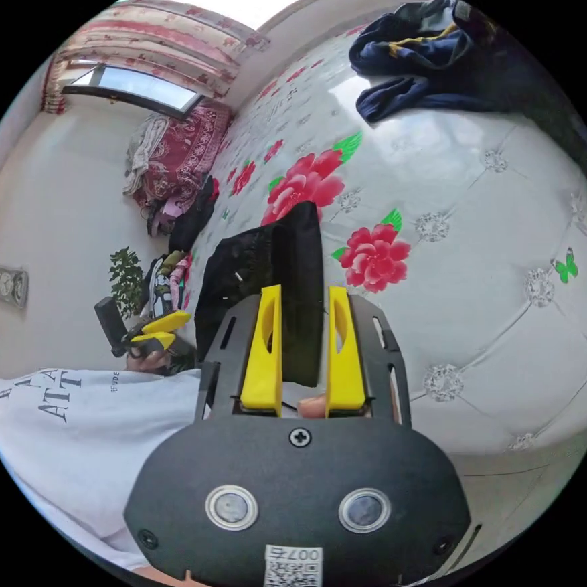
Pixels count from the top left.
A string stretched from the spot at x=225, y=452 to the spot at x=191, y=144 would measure 71.9 inches.
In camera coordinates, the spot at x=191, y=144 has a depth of 43.2 inches.
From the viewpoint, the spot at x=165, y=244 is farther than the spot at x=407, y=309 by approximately 48.6 inches.
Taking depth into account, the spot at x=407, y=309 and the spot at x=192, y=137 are 73.0 inches apart.
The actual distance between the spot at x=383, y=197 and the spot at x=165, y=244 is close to 68.9 inches.
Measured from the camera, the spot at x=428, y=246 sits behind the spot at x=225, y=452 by 4.7 inches.
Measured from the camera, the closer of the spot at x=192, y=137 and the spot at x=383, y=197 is the spot at x=383, y=197.
